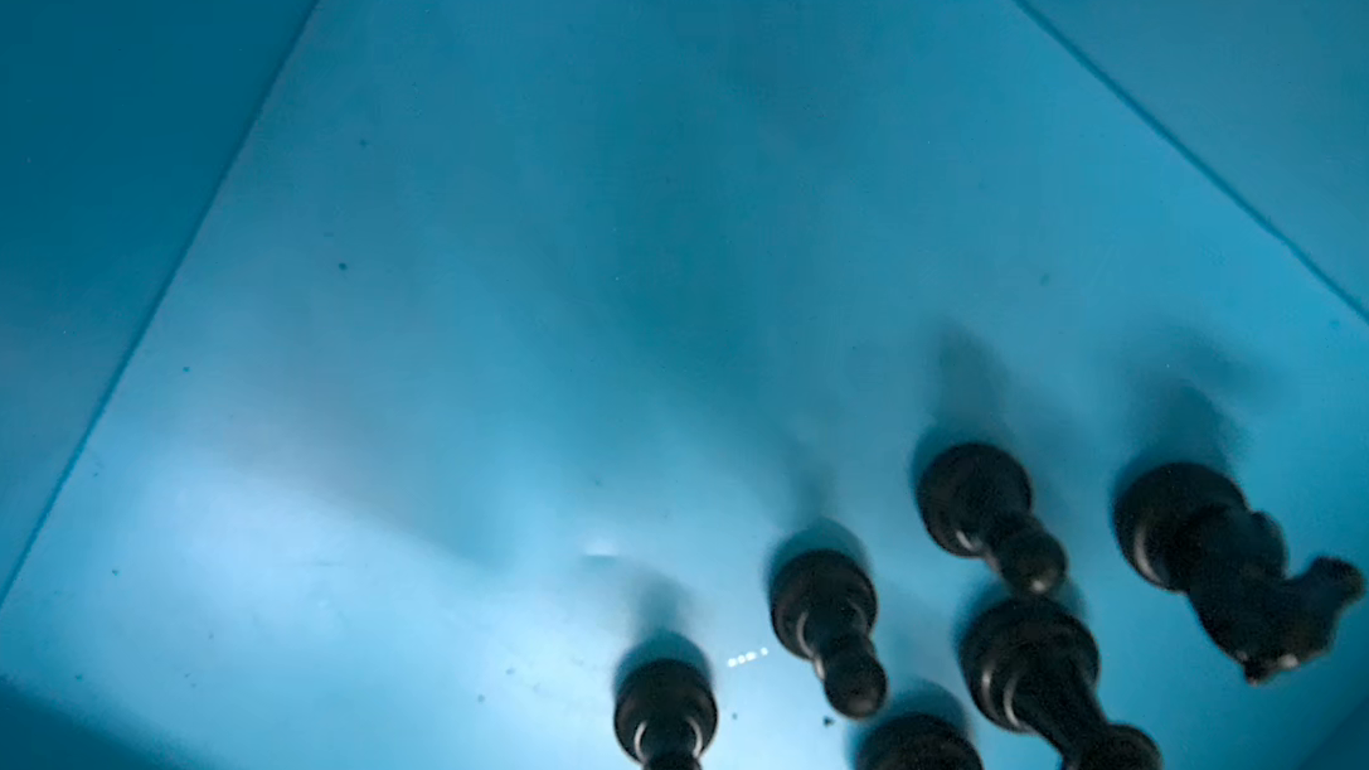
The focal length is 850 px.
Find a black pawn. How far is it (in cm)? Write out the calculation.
Pixel: (823, 595)
Opposite edges: (816, 549), (836, 711)
Span in the image = √((836 − 816)² + (711 − 549)²) = 163 px
True span ≈ 2.2 cm
Depth = focal length × true span ÷ span in the image = 850 × 2.2 ÷ 163 = 11.5 cm
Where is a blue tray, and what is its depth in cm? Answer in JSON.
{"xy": [655, 59], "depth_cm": 10.6}
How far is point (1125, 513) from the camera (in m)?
0.12
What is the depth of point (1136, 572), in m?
0.13
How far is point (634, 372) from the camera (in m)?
0.12
